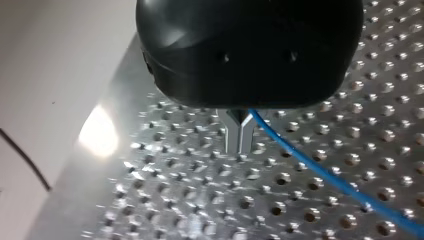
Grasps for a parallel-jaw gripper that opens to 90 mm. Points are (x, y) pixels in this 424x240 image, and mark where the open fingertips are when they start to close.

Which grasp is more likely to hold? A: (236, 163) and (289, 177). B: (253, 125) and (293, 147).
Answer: B

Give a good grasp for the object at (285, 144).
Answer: [[268, 163], [280, 120]]

